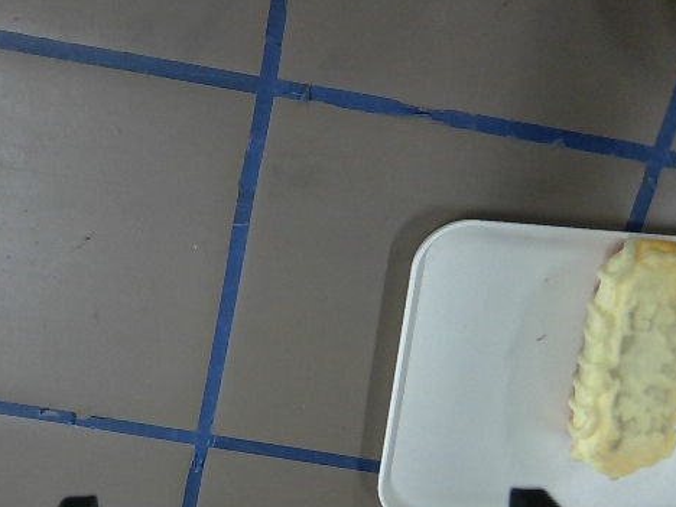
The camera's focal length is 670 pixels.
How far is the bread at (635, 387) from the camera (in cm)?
41.9
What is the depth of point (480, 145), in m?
0.398
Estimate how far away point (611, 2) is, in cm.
37.3
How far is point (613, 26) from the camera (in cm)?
37.7
